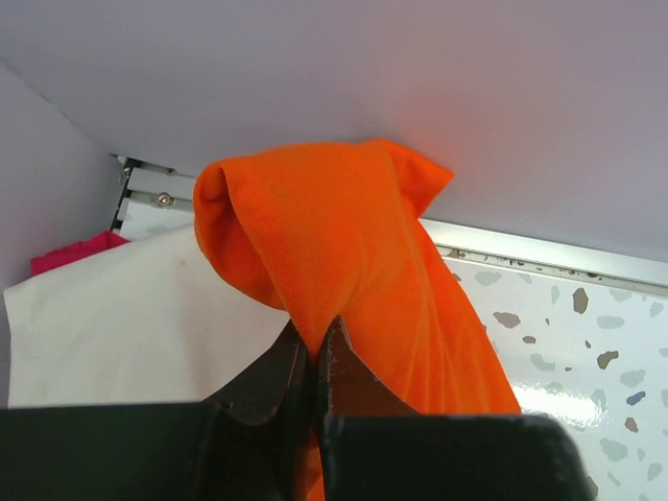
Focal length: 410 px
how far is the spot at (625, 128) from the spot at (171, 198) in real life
13.1 inches
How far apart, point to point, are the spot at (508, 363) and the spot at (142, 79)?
12.4 inches
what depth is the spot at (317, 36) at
6.6 inches
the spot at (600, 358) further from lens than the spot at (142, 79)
yes
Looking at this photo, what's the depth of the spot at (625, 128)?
7.1 inches
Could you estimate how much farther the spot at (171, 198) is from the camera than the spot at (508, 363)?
2.1 inches
